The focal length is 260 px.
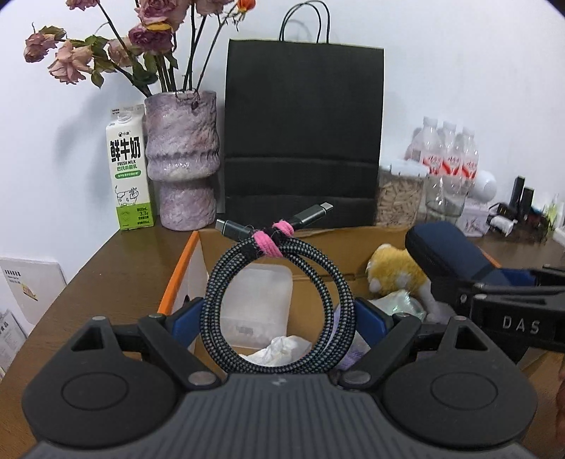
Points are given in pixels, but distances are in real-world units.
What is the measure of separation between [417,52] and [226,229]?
0.583m

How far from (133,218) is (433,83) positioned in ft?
2.309

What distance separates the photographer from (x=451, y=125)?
466 mm

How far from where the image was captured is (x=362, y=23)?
1.293ft

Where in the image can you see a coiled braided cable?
(328, 293)

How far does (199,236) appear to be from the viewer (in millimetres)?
288

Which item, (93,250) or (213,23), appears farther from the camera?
(93,250)

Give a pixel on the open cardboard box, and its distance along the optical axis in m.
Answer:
(180, 272), 0.212 m

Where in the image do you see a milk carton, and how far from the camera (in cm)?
(129, 173), 41.7 cm

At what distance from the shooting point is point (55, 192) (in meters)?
0.509

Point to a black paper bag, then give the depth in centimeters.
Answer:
[303,130], 39.4 centimeters

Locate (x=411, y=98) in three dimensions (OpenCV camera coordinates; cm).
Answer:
(28.7, -30.2, 46.8)

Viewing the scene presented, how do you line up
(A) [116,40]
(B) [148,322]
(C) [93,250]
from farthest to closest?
1. (C) [93,250]
2. (A) [116,40]
3. (B) [148,322]

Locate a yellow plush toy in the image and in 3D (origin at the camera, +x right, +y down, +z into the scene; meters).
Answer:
(392, 272), at (0.124, 0.039, 0.272)

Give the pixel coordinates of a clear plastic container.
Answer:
(257, 300)

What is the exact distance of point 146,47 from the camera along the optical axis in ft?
0.828

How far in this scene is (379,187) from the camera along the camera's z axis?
445 mm

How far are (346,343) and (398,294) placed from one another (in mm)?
103

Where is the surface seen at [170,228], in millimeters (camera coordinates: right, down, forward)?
(-202, -14, 455)

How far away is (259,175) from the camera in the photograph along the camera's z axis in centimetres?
41.9

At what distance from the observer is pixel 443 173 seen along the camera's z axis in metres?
0.486

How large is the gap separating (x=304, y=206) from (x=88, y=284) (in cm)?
36.5

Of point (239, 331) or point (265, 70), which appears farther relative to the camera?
point (265, 70)
